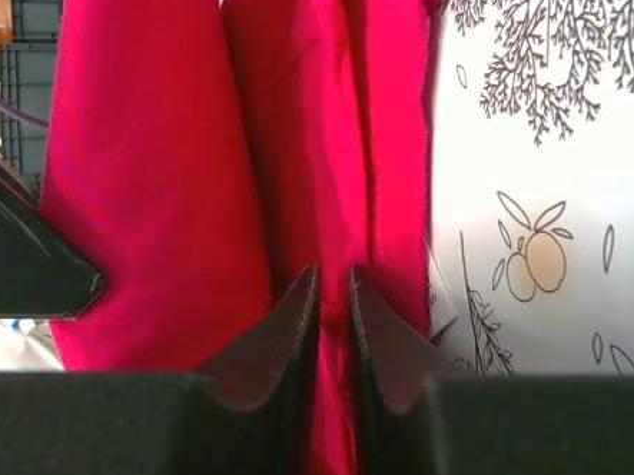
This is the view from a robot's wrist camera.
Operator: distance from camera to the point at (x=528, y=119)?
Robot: 9.3 cm
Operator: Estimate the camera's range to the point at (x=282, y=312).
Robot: 11.0 cm
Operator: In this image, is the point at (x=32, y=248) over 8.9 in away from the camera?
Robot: no
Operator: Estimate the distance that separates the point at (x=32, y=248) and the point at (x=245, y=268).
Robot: 5.3 cm
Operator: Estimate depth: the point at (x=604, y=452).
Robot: 3.1 cm
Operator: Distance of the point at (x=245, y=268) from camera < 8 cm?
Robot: no
